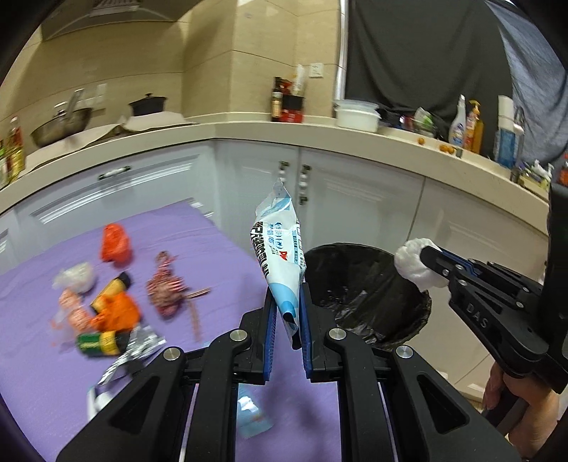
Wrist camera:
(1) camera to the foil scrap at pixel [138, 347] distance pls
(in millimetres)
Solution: 146
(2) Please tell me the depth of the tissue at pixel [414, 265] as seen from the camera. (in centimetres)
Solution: 18
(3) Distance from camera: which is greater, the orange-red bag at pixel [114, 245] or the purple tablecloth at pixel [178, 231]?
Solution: purple tablecloth
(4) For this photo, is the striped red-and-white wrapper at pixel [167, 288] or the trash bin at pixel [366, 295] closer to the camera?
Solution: striped red-and-white wrapper
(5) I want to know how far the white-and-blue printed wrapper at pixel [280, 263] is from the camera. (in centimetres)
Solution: 13
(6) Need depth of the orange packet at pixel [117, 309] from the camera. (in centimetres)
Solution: 16
